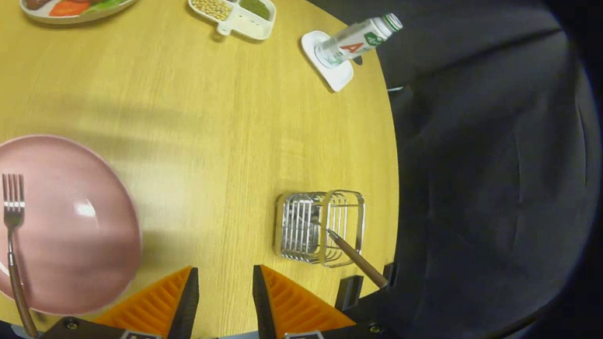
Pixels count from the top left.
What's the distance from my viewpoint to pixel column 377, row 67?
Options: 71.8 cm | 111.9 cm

71.8 cm

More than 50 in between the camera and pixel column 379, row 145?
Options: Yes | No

No

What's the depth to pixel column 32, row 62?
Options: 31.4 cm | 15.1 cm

15.1 cm

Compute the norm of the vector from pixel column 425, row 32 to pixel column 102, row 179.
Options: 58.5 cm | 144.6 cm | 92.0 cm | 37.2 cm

92.0 cm

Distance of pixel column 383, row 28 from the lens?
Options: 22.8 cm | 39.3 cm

39.3 cm

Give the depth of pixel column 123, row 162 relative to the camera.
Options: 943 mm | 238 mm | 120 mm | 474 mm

238 mm

